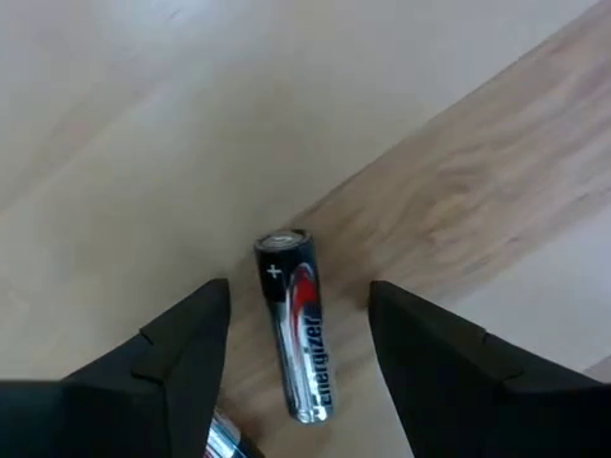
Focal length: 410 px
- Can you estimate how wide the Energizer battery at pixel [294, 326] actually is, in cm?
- 1.1 centimetres
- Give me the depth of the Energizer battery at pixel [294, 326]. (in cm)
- 9.5 centimetres
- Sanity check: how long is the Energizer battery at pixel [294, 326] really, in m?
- 0.048 metres
